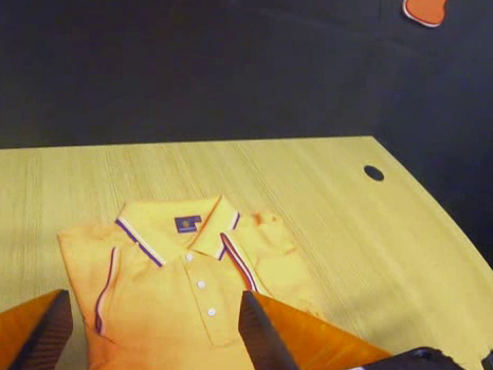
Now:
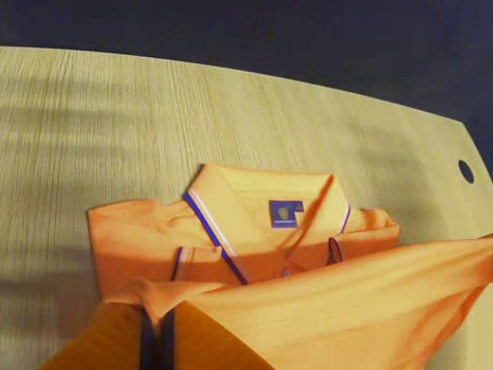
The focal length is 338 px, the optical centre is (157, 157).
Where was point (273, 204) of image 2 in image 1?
[177, 219]
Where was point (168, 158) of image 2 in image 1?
[106, 201]
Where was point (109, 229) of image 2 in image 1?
[70, 242]
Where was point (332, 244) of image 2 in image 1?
[223, 237]
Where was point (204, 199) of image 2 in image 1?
[129, 221]
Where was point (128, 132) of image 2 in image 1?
[79, 190]
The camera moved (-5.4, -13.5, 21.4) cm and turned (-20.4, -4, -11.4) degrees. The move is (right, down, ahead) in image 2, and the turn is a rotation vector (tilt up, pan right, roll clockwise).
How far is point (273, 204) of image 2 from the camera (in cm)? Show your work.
Match in image 1: (177, 219)
Lens distortion: too large to triangulate
Depth by eye: about 31.7 cm
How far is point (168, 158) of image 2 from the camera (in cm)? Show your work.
Match in image 1: (106, 201)
Lens distortion: too large to triangulate
Depth by eye: about 34.0 cm
